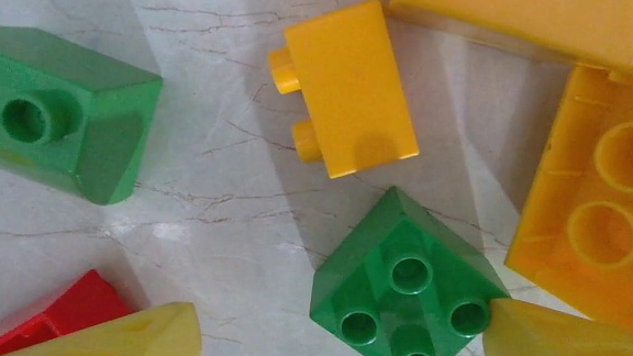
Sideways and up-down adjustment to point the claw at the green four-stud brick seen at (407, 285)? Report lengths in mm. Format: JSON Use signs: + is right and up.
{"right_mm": 13, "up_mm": 12}
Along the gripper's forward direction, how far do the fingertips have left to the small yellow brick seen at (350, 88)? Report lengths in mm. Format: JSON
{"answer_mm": 13}
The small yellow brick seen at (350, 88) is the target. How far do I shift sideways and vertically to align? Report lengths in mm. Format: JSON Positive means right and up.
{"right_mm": 2, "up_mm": 48}
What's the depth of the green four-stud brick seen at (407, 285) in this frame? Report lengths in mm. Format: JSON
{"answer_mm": 87}
